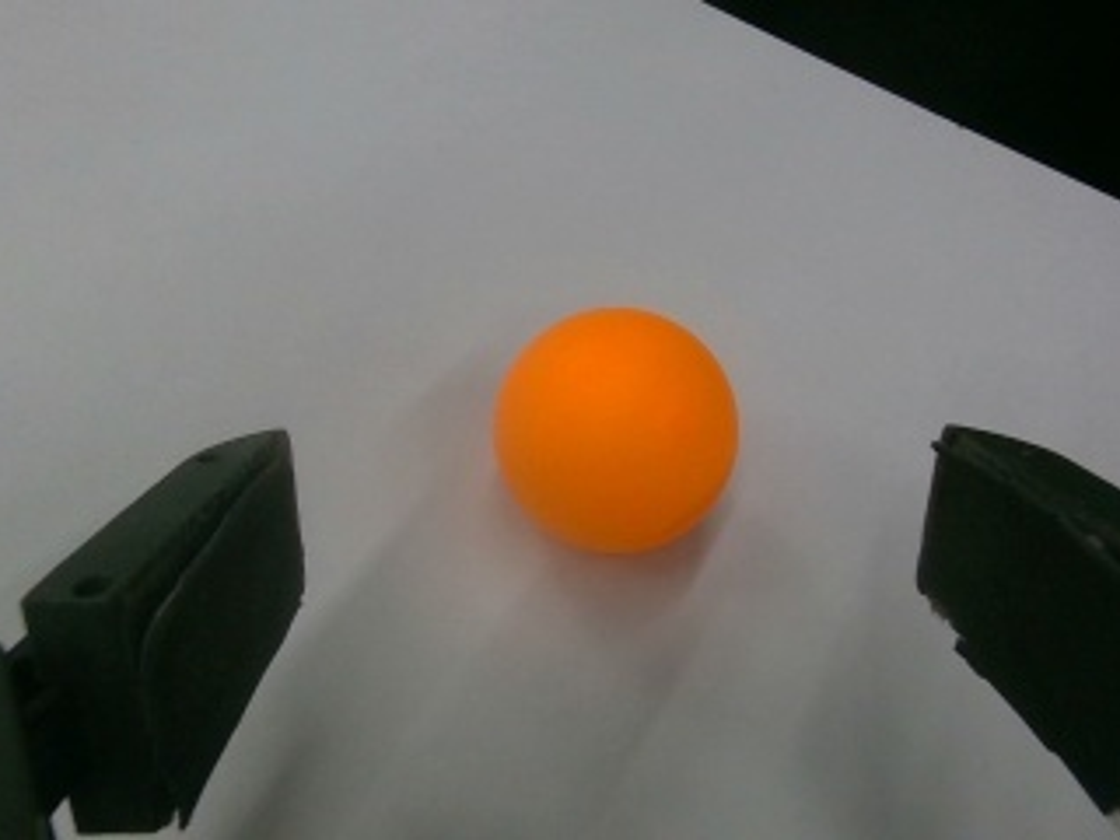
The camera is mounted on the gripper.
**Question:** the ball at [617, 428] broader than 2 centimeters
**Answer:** Yes.

